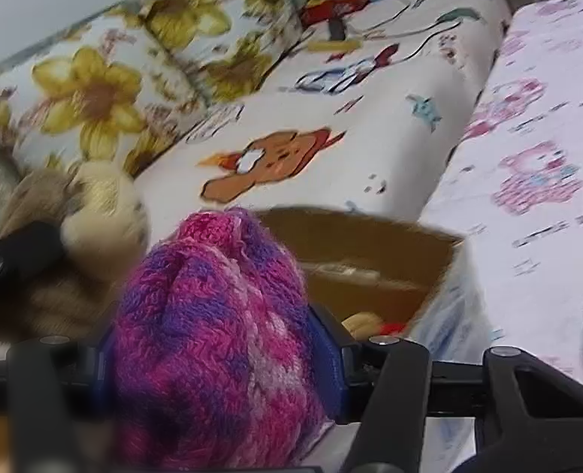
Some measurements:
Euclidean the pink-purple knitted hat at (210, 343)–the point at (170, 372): 0.9 centimeters.
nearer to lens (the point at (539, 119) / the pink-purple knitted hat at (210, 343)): The pink-purple knitted hat at (210, 343).
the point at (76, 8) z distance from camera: 129.3 centimeters.
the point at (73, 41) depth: 100.4 centimeters.
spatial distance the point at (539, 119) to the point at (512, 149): 4.9 centimeters.
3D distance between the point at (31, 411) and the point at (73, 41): 109.5 centimeters.
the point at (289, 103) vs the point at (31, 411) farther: The point at (289, 103).
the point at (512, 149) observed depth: 39.4 centimeters.
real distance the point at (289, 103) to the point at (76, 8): 68.8 centimeters.
